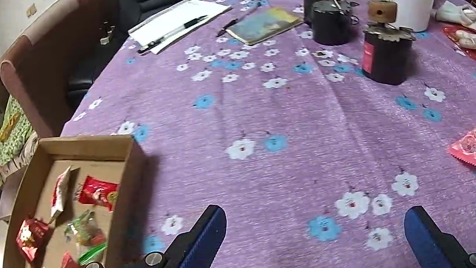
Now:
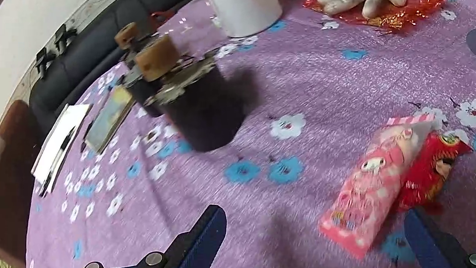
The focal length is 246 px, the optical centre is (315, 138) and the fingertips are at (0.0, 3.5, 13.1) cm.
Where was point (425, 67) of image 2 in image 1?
out of view
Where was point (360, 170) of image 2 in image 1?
out of view
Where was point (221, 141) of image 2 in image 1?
[394, 82]
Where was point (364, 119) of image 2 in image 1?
[475, 111]
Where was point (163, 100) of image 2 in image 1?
[382, 37]
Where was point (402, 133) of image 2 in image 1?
out of view
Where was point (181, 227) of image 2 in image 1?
[356, 116]
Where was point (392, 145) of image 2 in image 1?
out of view
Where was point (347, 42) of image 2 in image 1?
[474, 68]
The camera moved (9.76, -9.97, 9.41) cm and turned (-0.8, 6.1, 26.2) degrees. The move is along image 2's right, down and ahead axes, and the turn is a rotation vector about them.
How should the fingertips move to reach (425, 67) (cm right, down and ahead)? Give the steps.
Match in image 1: out of view, so can't triangulate
Depth ≈ 17.3 cm
Right of the camera ≈ 8.6 cm
Down from the camera ≈ -5.5 cm
Offset = (right, down, depth) - fingertips = (8.6, -5.5, 17.3) - (0.0, 3.5, 13.1) = (8.6, -9.0, 4.2) cm
Between the fingers? no
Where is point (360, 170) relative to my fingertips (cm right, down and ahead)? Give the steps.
Match in image 1: out of view, so can't triangulate
Depth ≈ 13.8 cm
Right of the camera = (x - centre x) · depth / focal length = (360 - 315) · 13.8 / 246 = 2.5 cm
Down from the camera = (y - centre y) · depth / focal length = (170 - 138) · 13.8 / 246 = 1.8 cm
Offset = (right, down, depth) - fingertips = (2.5, 1.8, 13.8) - (0.0, 3.5, 13.1) = (2.5, -1.7, 0.7) cm
Between the fingers? maybe
